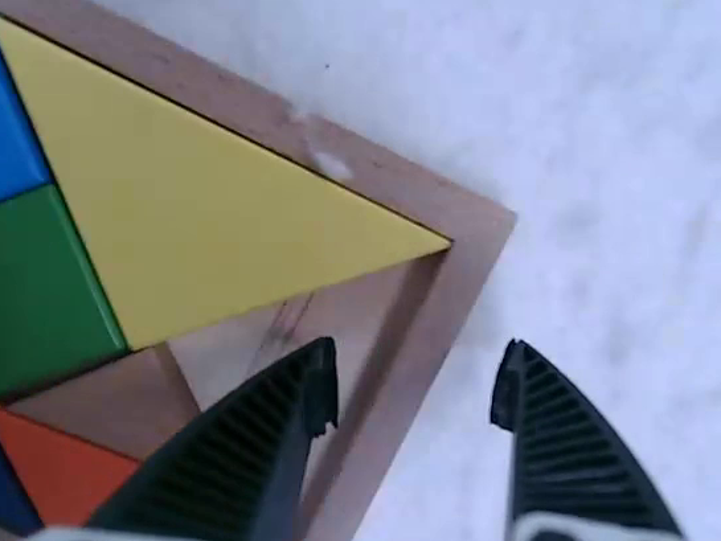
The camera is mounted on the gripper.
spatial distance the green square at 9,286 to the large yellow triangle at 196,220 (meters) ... 0.041
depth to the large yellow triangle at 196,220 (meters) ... 0.122
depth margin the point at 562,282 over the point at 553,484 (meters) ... 0.043
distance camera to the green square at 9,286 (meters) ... 0.125
